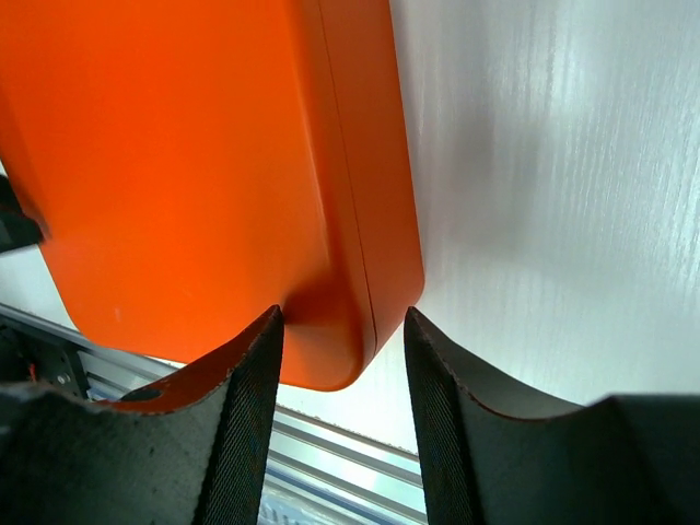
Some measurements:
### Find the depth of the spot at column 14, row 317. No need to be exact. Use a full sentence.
Along the camera's viewing axis, the spot at column 14, row 317 is 42 centimetres out.

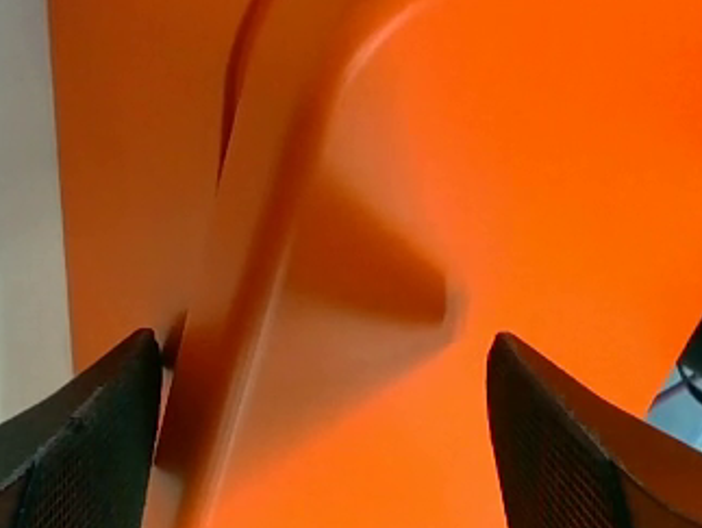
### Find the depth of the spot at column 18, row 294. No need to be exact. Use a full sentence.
Along the camera's viewing axis, the spot at column 18, row 294 is 17 centimetres out.

